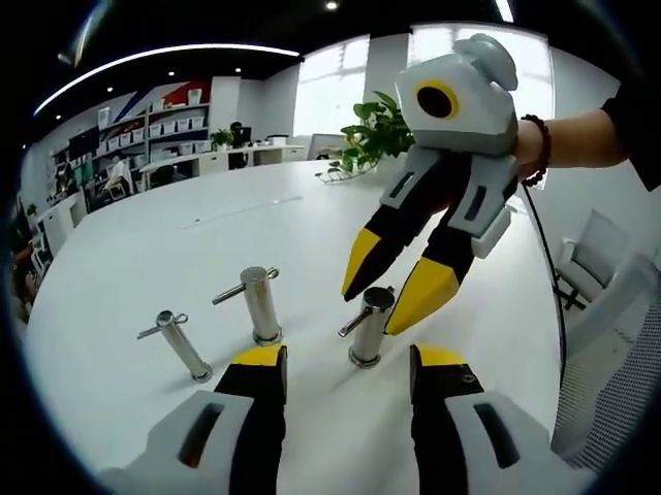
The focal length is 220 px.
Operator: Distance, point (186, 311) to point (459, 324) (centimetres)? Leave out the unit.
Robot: 27.6
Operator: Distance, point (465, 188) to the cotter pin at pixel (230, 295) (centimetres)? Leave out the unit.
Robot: 16.0
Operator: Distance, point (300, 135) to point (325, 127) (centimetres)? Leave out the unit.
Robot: 75.5
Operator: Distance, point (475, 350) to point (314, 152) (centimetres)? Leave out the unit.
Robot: 206.1
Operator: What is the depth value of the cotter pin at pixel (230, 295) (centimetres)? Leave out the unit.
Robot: 12.4
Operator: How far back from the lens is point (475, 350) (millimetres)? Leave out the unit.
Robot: 162
